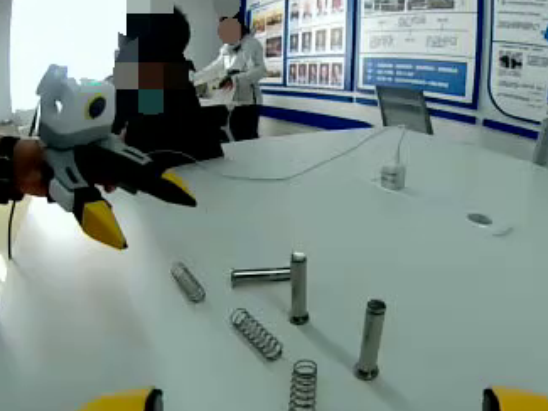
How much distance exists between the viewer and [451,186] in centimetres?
59.3

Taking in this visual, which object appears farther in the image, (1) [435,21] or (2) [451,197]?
(1) [435,21]

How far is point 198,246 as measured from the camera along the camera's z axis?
392mm

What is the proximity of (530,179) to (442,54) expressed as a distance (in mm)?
1853

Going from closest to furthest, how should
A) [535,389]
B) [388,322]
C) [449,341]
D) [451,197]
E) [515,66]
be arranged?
[535,389]
[449,341]
[388,322]
[451,197]
[515,66]

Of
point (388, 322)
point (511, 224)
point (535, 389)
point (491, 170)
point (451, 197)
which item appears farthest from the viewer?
point (491, 170)

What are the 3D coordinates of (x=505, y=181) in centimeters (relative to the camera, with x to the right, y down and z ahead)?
(48.2, -5.9, 63.7)

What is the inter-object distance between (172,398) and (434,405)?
6.44 inches

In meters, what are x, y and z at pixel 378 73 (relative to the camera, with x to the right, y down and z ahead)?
(0.824, -1.098, 2.693)

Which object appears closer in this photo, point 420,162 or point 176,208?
point 176,208

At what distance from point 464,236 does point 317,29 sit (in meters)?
3.320

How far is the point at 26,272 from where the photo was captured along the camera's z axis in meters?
0.336

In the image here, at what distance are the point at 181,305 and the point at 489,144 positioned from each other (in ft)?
7.533

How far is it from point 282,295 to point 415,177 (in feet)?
1.457

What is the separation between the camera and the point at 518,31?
157.7 centimetres

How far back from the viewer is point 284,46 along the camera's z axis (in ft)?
12.279

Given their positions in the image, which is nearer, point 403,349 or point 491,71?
point 403,349

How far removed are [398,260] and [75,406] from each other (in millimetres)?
322

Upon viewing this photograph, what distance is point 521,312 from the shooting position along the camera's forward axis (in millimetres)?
249

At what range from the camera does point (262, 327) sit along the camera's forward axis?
0.814ft

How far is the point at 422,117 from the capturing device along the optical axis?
209.8 centimetres

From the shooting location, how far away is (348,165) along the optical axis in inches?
27.92

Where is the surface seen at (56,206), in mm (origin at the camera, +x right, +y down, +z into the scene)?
(-381, -4, 539)
